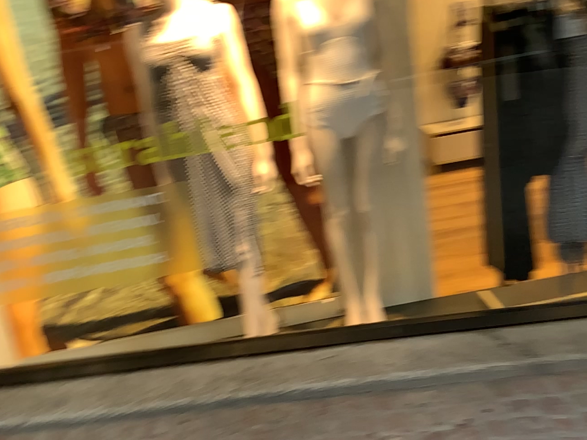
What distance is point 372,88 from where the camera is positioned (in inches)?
122

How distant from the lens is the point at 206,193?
293cm

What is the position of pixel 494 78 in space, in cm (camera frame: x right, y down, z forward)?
(77, -55, 276)

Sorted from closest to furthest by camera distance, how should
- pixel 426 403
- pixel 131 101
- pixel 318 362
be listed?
pixel 426 403 < pixel 318 362 < pixel 131 101

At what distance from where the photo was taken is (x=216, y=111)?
289 cm

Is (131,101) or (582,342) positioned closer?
(582,342)

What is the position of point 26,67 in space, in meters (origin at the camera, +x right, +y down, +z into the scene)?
(-1.07, -0.61, 2.87)

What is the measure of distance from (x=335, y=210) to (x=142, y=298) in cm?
96

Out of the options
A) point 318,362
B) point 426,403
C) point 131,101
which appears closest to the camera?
point 426,403

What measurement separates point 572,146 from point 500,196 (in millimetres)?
335

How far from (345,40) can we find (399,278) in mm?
1960

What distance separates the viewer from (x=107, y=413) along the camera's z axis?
240 cm

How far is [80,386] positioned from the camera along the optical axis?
2479 millimetres

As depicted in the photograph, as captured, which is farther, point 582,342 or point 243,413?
point 582,342

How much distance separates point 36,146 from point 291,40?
1044 mm

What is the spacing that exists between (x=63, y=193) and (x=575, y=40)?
1927mm

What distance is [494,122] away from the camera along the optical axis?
2.82 m

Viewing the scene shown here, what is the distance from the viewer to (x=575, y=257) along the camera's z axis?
319cm

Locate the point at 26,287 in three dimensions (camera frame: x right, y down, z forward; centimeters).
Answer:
(-92, 23, 247)

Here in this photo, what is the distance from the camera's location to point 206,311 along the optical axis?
9.40 ft

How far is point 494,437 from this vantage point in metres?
2.20

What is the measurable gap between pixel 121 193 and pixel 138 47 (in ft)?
1.82

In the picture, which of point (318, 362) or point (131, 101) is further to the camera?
point (131, 101)
